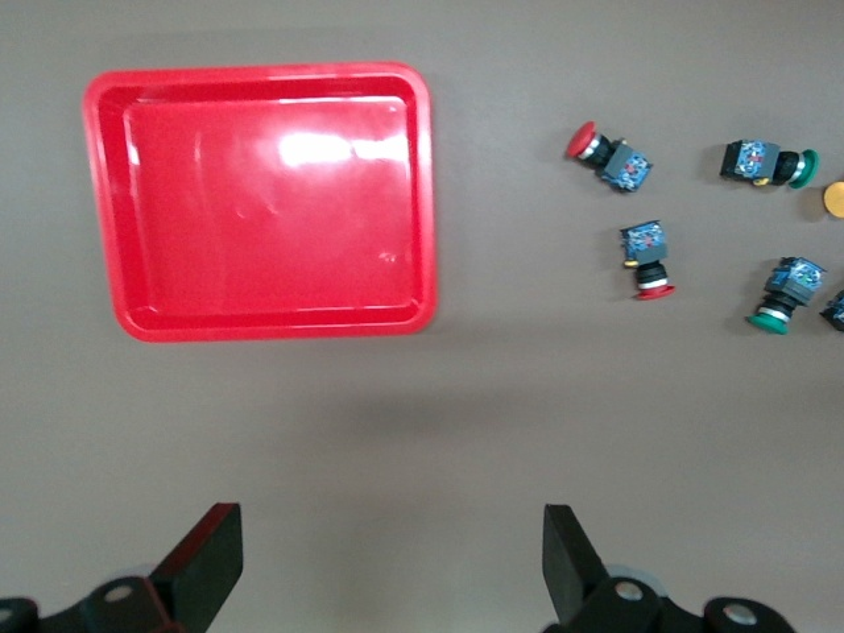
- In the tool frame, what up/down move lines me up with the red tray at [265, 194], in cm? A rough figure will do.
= up by 16
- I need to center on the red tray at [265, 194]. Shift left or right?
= left
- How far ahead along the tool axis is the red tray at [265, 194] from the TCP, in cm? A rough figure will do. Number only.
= 38
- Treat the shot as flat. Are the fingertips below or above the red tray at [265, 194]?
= below
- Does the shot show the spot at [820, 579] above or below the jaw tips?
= below
